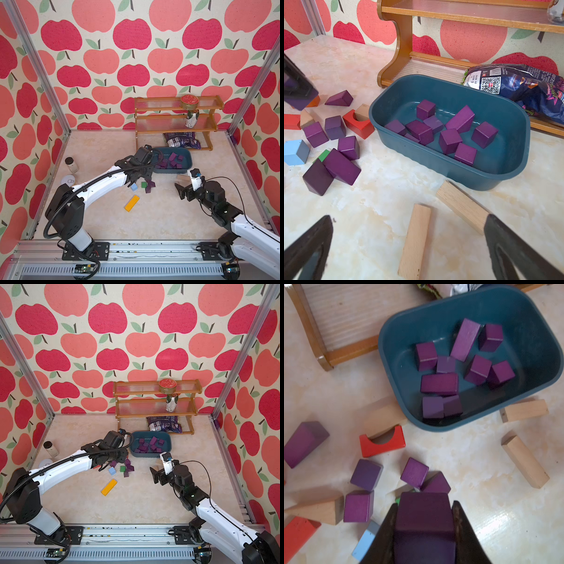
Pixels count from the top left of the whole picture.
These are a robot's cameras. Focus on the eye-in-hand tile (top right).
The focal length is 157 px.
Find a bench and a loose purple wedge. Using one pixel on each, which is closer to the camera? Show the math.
Bench: pixel (387, 189), depth ~ 24.9 cm
Loose purple wedge: pixel (339, 98), depth ~ 36.9 cm
Compare the depths: 24.9 < 36.9
Closer to the camera: bench
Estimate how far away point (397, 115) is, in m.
0.35
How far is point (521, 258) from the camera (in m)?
0.07
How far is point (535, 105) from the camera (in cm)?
28.4
